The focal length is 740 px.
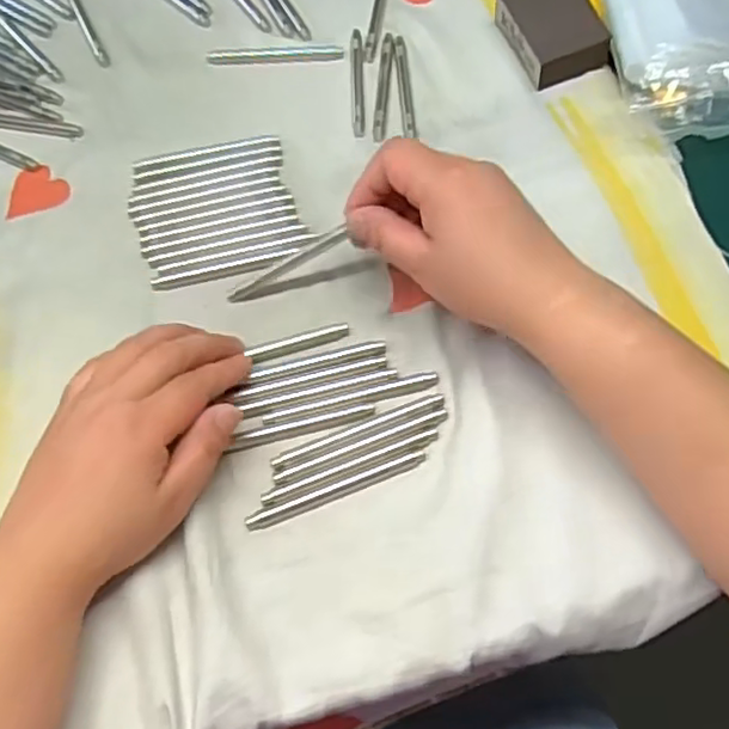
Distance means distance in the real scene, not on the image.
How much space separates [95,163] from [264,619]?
30.9 centimetres

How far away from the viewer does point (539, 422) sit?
1.241 feet

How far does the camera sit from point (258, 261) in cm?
43.6

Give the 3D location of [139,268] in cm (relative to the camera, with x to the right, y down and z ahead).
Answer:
(-13.3, -5.7, 43.5)

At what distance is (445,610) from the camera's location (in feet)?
1.11

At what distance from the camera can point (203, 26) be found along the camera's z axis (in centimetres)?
53.1

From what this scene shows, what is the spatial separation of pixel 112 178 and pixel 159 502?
0.23 meters

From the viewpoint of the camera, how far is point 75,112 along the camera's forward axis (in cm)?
49.8

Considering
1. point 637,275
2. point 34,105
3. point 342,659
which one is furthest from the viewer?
point 34,105

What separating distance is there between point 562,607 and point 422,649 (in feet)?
0.22

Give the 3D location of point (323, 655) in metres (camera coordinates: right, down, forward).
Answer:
(-0.019, 0.131, 0.333)

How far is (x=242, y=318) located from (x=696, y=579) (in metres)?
0.27

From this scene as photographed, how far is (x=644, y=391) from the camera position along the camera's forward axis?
32.1 cm

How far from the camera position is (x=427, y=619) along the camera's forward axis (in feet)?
1.11

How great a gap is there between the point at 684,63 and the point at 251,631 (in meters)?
0.40

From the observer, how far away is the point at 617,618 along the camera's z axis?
0.34 m

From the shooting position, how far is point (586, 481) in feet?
1.18

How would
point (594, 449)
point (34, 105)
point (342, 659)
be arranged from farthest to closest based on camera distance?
1. point (34, 105)
2. point (594, 449)
3. point (342, 659)

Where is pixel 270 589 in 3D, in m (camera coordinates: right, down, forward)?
(-0.044, 0.105, 0.345)

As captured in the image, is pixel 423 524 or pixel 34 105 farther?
pixel 34 105

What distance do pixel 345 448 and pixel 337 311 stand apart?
0.277ft

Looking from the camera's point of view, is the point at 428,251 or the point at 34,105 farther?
the point at 34,105

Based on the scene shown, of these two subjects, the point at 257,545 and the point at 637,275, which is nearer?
the point at 257,545
